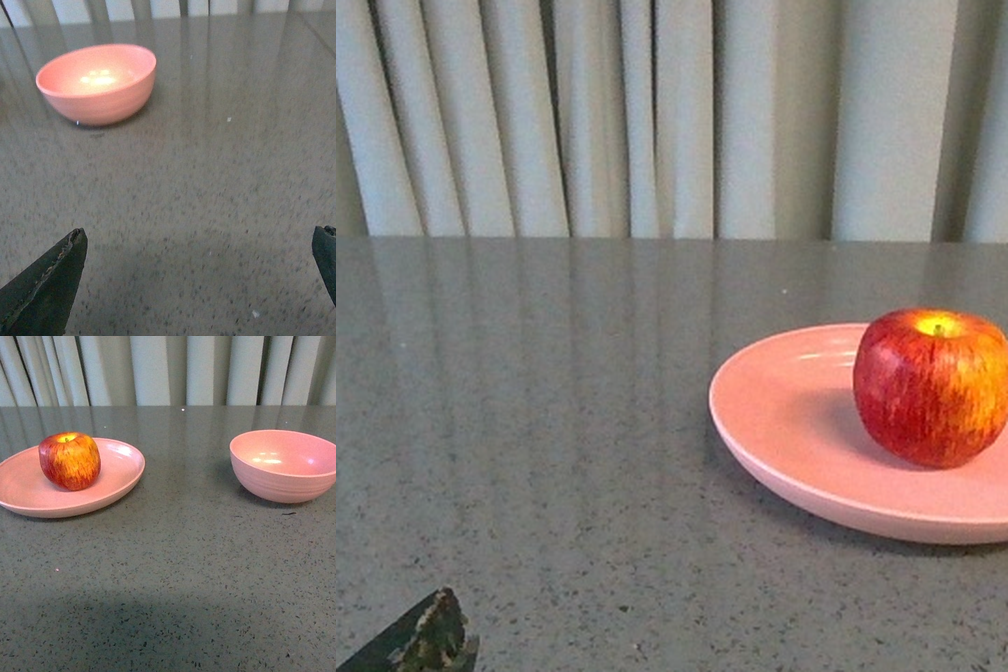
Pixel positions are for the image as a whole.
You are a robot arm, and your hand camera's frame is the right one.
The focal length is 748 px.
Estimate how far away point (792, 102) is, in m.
0.666
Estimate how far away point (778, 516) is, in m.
0.319
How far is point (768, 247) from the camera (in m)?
0.692
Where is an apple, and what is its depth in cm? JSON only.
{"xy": [934, 383], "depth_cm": 30.9}
